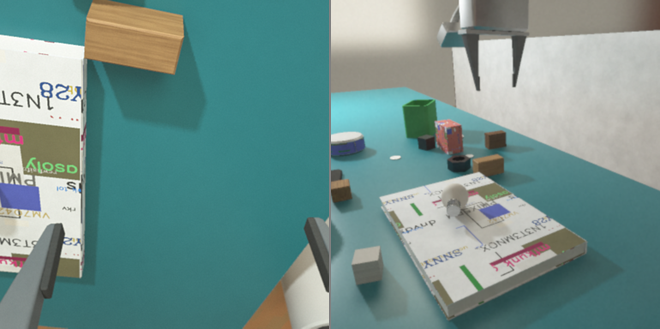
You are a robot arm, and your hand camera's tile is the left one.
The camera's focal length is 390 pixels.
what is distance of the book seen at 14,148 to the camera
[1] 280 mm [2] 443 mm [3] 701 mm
[1]
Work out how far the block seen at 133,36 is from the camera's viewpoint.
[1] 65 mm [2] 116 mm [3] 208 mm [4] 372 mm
[3]
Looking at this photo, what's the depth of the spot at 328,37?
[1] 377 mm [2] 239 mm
[2]
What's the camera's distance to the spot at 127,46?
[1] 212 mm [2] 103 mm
[1]
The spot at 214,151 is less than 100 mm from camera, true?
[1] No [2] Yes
[1]
